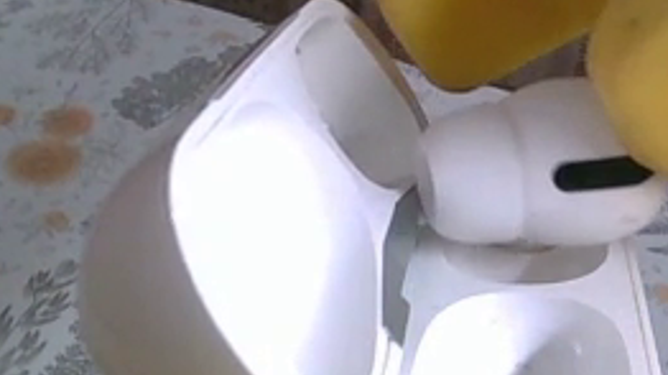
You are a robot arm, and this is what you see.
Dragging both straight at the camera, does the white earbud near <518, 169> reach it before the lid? No
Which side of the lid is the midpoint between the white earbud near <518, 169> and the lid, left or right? Right
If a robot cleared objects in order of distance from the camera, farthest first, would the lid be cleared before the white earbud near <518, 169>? No
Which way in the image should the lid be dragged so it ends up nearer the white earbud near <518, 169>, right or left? Right
